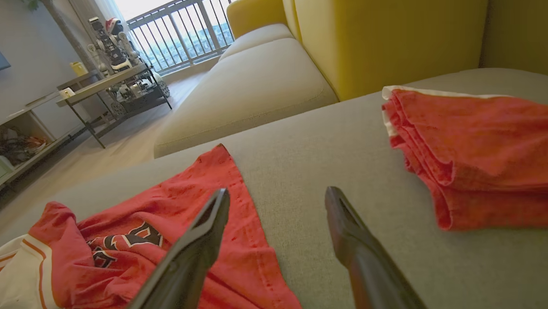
Prompt: Let me know whether point column 467, row 36 is farther from the camera than 20 cm. True or false?
Response: true

Prompt: Let me know whether point column 451, row 285 is farther from the camera than 7 cm. True or false?
Response: true

Prompt: Let me know whether point column 539, row 118 is farther from the camera than 41 cm. True or false?
Response: false

Prompt: Let me know whether point column 295, row 263 is farther from the camera than 9.2 cm. True or false?
Response: true

